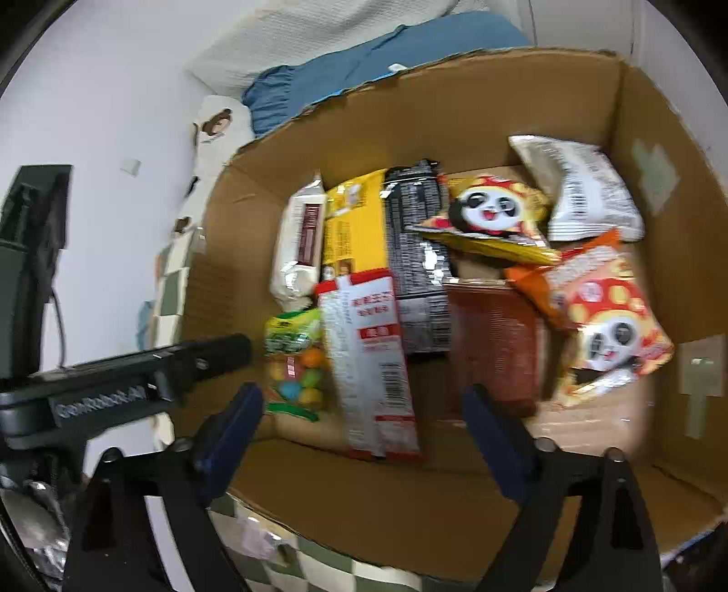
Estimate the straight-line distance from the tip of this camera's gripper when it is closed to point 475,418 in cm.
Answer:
5.4

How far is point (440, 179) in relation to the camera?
175 mm

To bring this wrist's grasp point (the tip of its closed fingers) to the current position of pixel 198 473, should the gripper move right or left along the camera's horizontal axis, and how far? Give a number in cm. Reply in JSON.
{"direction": "left", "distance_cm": 4.9}

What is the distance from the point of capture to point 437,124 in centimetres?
16.1

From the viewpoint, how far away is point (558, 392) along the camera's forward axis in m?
0.126

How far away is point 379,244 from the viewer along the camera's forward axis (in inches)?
7.00

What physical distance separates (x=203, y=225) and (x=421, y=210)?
0.166 m

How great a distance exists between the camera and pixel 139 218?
2.654ft

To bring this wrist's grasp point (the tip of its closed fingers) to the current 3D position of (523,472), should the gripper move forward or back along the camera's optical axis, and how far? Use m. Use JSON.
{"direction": "back", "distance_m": 0.068}

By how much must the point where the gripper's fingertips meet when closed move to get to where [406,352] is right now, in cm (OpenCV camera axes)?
(2.5, -1.0, 3.6)

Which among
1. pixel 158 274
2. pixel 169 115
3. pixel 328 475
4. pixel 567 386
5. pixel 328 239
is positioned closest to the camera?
pixel 567 386

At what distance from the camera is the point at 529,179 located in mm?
175

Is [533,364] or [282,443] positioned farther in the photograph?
[282,443]

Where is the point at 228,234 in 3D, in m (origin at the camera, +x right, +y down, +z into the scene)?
(-0.111, -0.060, 0.210)

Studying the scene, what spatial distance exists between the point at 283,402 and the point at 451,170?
0.229 meters

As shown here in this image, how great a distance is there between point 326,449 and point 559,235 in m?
0.221

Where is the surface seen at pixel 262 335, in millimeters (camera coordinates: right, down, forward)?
(-85, 24, 230)

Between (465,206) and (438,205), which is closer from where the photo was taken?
(465,206)

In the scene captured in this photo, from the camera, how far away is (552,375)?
132 mm

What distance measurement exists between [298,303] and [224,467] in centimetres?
14.6

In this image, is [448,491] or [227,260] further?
[227,260]

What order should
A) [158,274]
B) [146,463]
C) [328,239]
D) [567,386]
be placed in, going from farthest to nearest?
[158,274], [328,239], [567,386], [146,463]

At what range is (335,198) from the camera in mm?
212

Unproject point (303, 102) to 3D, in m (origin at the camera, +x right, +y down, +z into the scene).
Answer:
(-0.239, -0.825, 0.898)

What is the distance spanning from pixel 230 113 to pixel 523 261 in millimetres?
1347

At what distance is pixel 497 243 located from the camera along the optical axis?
0.135 meters

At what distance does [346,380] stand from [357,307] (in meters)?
0.049
